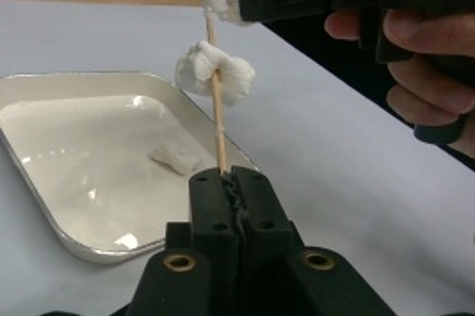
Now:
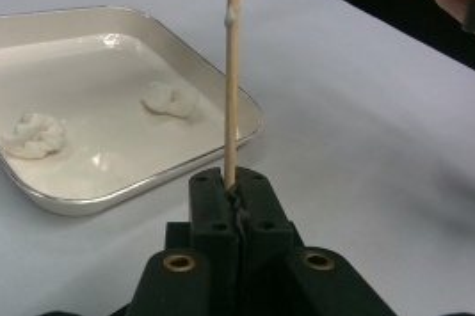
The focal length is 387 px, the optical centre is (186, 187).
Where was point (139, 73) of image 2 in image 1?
[161, 135]
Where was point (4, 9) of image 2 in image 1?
[46, 63]
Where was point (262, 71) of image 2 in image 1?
[268, 143]
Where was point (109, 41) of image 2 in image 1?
[136, 102]
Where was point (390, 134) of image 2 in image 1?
[378, 212]
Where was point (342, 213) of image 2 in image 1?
hidden
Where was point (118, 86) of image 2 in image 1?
[142, 145]
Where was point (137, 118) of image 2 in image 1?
[158, 176]
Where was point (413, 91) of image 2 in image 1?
[400, 173]
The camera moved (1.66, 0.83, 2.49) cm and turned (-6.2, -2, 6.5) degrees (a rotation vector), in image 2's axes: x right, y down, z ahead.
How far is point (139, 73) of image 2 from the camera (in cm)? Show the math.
In image 1: (161, 135)
Lens distortion: small
With the camera's turn undone = (161, 135) rotated by (6.2, 2, -6.5) degrees = (166, 94)
Parallax in x = 166 - 139 = 27 px
Pixels from centre = 166 - 186 = -20 px
Depth = (focal length * move right - pixels from centre * move ahead) / parallax = (387 * 1.66 - (-20) * 2.49) / 27 = (642.42 - (-49.8)) / 27 = 692.22 / 27 = 25.6 cm
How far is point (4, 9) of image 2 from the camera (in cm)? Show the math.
In image 1: (46, 63)
Lens distortion: small
With the camera's turn undone = (46, 63) rotated by (6.2, 2, -6.5) degrees = (40, 34)
Parallax in x = 40 - 4 = 36 px
Pixels from centre = 40 - 186 = -146 px
Depth = (focal length * move right - pixels from centre * move ahead) / parallax = (387 * 1.66 - (-146) * 2.49) / 36 = (642.42 - (-363.54)) / 36 = 1005.96 / 36 = 27.9 cm
